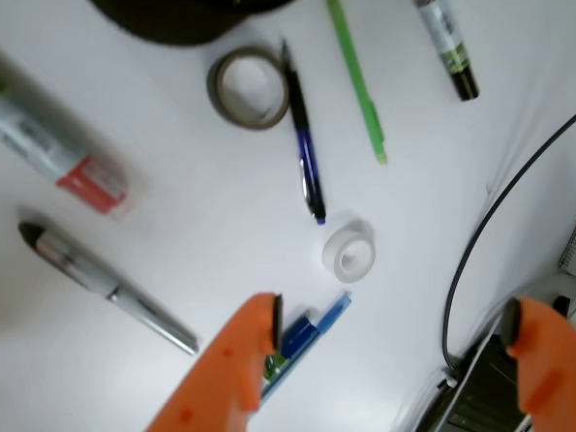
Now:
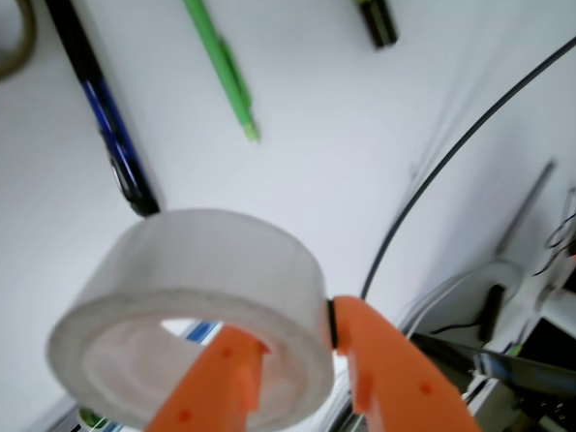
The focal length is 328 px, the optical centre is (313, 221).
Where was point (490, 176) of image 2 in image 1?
[549, 193]
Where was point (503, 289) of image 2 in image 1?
[569, 299]
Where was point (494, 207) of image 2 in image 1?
[554, 222]
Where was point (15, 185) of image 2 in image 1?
[252, 196]
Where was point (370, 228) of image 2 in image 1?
[455, 236]
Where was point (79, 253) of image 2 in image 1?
[276, 244]
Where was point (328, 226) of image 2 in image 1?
[425, 232]
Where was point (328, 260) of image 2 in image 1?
[423, 262]
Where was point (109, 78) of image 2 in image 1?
[309, 128]
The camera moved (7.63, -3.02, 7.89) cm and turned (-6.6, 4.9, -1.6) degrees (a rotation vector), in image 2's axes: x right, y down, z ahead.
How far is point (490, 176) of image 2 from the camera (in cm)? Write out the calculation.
Match in image 1: (549, 193)
Lens distortion: small
Without the rotation = (549, 193) rotated by (6.6, -4.9, 1.6) degrees = (513, 163)
Shift in x = 513 - 490 = 23 px
Pixels from centre = 513 - 313 = 200 px
Depth = (focal length · move right - pixels from centre · move ahead) / shift = (328 · 7.63 - 200 · 7.89) / 23 = (2502.64 - 1578) / 23 = 924.64 / 23 = 40.2 cm
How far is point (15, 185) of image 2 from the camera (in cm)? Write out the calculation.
Match in image 1: (252, 196)
Lens distortion: small
Without the rotation = (252, 196) rotated by (6.6, -4.9, 1.6) degrees = (222, 154)
Shift in x = 222 - 15 = 207 px
Pixels from centre = 222 - 313 = -91 px
Depth = (focal length · move right - pixels from centre · move ahead) / shift = (328 · 7.63 - (-91) · 7.89) / 207 = (2502.64 - (-717.99)) / 207 = 3220.63 / 207 = 15.6 cm
